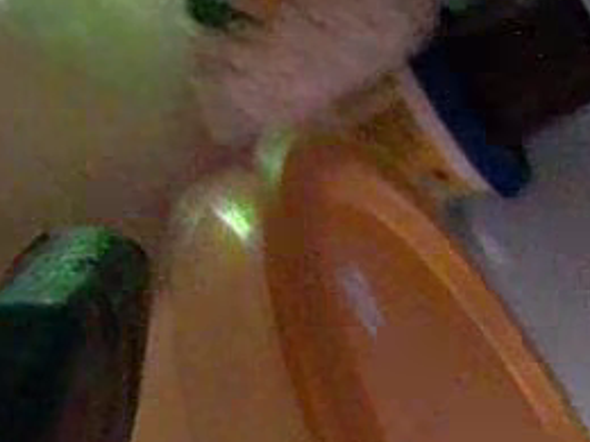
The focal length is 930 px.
The estimated depth of the dark jar seen at <532, 51> from the camera is 38 cm.
Looking at the point at <5, 402> and the point at <341, 94>, what sits nearer the lens is the point at <5, 402>.
The point at <341, 69> lies at roughly 30 cm from the camera.
In the depth comparison of the point at <60, 35> and the point at <495, 57>, the closer one is the point at <60, 35>.
